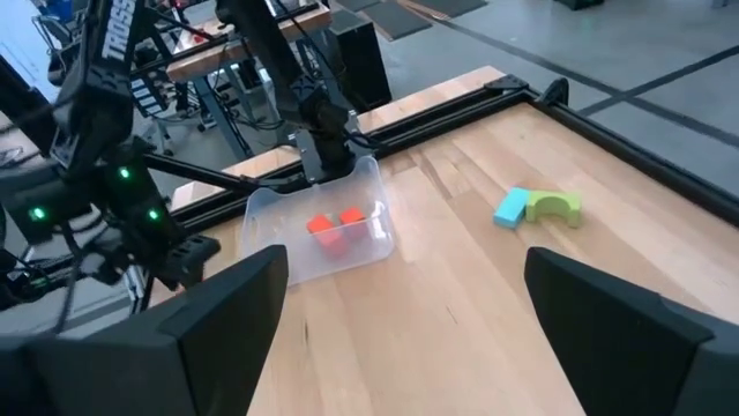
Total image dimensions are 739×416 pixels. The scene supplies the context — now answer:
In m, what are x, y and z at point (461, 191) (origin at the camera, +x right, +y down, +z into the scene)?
(0.140, -0.021, 0.558)

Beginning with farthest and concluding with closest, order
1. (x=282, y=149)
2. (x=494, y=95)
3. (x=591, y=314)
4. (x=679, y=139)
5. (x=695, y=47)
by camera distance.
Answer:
(x=695, y=47), (x=679, y=139), (x=282, y=149), (x=494, y=95), (x=591, y=314)

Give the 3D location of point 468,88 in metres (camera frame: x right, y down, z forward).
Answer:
(0.210, -0.244, 0.776)

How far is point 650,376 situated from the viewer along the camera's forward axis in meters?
0.065

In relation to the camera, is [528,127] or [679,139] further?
[679,139]

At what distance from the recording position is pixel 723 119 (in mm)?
1724

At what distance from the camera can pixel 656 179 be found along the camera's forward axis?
1.549 feet

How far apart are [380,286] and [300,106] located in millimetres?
284

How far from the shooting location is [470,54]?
294.4cm

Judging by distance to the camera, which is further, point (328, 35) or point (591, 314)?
point (328, 35)

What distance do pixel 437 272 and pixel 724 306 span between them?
27.5 cm

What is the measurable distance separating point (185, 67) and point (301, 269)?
1520 mm

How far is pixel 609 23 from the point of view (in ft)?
9.085

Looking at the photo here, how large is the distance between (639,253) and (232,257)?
543mm

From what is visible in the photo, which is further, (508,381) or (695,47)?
(695,47)

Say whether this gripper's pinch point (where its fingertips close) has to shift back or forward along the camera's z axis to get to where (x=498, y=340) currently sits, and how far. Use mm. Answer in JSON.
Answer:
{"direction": "forward", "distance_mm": 269}

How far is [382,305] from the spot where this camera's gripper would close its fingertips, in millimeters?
353

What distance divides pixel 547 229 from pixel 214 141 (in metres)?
2.691

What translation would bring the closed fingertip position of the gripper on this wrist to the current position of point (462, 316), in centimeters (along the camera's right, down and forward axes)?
(9.4, 10.4, 30.0)

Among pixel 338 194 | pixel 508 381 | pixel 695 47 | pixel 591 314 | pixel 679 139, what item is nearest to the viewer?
pixel 591 314

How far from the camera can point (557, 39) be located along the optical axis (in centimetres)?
277.4

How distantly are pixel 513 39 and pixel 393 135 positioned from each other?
2.797 metres

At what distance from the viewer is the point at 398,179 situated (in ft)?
2.032

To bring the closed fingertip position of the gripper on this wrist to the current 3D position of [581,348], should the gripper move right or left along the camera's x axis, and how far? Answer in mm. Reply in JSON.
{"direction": "right", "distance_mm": 37}

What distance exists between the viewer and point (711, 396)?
0.182 ft

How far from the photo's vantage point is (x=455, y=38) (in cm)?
328.1

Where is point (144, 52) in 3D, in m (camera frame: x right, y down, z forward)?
(-1.045, -0.714, 1.725)
